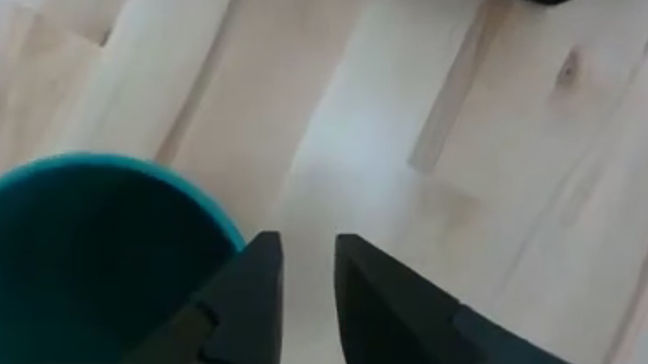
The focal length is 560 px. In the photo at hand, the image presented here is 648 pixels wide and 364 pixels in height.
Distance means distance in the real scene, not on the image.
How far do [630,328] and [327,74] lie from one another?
17.4cm

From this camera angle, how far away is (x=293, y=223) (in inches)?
9.06

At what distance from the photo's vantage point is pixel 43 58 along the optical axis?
0.207m

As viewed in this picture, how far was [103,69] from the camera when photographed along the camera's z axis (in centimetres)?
21.2

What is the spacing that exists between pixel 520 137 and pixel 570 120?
0.078ft

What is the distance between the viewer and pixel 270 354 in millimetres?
75

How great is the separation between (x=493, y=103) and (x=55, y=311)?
190 millimetres

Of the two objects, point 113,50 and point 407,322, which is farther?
point 113,50

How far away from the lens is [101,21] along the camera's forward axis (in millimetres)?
210

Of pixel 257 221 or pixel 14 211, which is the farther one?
pixel 257 221

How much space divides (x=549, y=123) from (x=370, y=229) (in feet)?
0.297

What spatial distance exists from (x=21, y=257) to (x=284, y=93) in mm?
118

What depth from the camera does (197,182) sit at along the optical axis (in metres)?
0.222

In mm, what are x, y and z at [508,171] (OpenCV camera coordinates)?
(78, -5, 247)

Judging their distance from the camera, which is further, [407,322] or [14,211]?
[14,211]

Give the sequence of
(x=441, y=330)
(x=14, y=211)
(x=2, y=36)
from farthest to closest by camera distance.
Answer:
(x=2, y=36)
(x=14, y=211)
(x=441, y=330)

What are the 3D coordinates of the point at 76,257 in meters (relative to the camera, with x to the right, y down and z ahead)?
(-0.090, 0.028, 0.193)

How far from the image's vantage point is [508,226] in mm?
248

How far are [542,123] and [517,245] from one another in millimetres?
53

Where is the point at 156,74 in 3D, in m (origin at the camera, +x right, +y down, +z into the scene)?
(-0.068, -0.043, 0.216)

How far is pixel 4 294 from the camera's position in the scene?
0.477 feet

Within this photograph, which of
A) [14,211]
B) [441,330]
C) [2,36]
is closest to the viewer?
[441,330]

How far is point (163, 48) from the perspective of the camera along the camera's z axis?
21.6 centimetres
